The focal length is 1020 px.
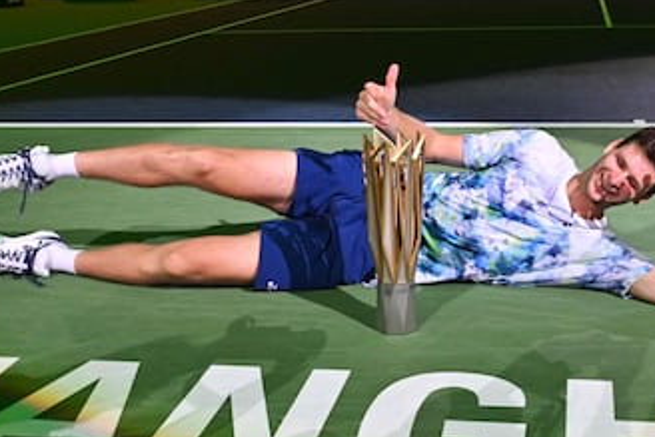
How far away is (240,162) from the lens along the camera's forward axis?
187 inches

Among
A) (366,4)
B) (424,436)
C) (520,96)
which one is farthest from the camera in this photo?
(366,4)

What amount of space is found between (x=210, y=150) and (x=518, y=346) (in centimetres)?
180

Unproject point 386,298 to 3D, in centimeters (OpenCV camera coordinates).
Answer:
(23, 31, 398)

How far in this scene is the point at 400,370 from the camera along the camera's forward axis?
3.66 metres

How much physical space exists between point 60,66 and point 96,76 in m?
1.20

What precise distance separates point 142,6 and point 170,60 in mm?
10386

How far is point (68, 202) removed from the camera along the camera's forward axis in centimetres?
619

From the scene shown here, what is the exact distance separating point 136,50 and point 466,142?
9965 millimetres

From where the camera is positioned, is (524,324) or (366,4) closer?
(524,324)

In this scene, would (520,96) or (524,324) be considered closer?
(524,324)

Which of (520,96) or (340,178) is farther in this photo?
(520,96)

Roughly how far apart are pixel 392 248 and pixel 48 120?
541 cm

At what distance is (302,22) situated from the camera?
55.3ft

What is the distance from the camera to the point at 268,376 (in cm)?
366

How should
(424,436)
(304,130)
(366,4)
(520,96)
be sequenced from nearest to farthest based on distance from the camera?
(424,436), (304,130), (520,96), (366,4)

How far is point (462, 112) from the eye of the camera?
340 inches

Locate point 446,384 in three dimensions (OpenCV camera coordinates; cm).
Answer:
(41, 56, 352)

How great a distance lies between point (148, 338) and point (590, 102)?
19.2 ft

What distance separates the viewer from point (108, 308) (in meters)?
4.39

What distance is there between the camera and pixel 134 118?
8586 millimetres

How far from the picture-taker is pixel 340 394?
3.50m

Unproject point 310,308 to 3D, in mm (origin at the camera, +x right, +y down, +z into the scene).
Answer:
(-70, 374, 4344)
